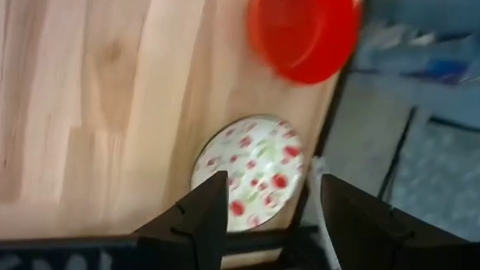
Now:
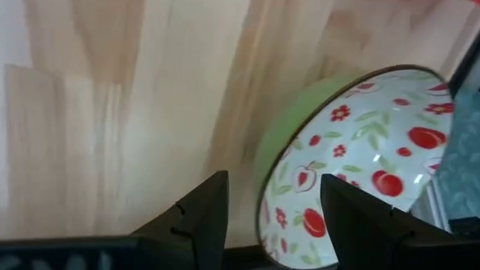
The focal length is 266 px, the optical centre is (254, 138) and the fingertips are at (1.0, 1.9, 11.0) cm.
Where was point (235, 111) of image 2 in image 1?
[182, 145]
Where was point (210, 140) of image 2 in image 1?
[169, 162]
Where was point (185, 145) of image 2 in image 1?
[155, 167]
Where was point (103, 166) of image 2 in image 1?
[109, 181]
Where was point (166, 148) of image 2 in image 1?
[144, 169]
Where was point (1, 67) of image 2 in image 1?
[68, 128]
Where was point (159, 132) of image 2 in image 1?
[141, 160]
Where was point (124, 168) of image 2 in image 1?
[120, 182]
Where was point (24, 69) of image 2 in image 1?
[78, 129]
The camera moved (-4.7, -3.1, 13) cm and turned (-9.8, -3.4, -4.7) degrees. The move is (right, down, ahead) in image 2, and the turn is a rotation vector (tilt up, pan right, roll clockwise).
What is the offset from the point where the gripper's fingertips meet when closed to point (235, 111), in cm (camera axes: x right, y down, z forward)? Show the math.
Match in image 1: (182, 145)
Lens distortion: small
With the camera's turn undone = (182, 145) rotated by (9.8, 3.4, 4.7) degrees = (199, 94)
Disparity in x = 199 - 235 = -36 px
Pixels from centre = 199 - 254 = -55 px
Depth = (focal length * move right - pixels from centre * move ahead) / disparity = (266 * (-4.7) - (-55) * 13) / (-36) = (-1250.2 - (-715)) / (-36) = -535.2 / (-36) = 14.9 cm
Right of the camera = (x - centre x) * depth / focal length = (235 - 254) * 14.9 / 266 = -1.1 cm
Down from the camera = (y - centre y) * depth / focal length = (111 - 138) * 14.9 / 266 = -1.5 cm
Offset = (right, down, depth) - fingertips = (-1.1, -1.5, 14.9) - (1.0, 1.9, 11.0) = (-2.1, -3.4, 3.9) cm
Is that point where the fingertips would close? no
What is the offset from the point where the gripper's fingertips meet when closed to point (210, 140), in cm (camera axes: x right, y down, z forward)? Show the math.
Match in image 1: (169, 162)
Lens distortion: small
With the camera's turn undone = (169, 162) rotated by (9.8, 3.4, 4.7) degrees = (186, 110)
Disparity in y = 110 - 140 = -30 px
Pixels from centre = 110 - 138 = -28 px
Depth = (focal length * move down - pixels from centre * move ahead) / disparity = (266 * (-3.1) - (-28) * 13) / (-30) = (-824.6 - (-364)) / (-30) = -460.6 / (-30) = 15.4 cm
Right of the camera = (x - centre x) * depth / focal length = (210 - 254) * 15.4 / 266 = -2.5 cm
Down from the camera = (y - centre y) * depth / focal length = (140 - 138) * 15.4 / 266 = 0.1 cm
Offset = (right, down, depth) - fingertips = (-2.5, 0.1, 15.4) - (1.0, 1.9, 11.0) = (-3.5, -1.8, 4.4) cm
Is that point where the fingertips would close? no
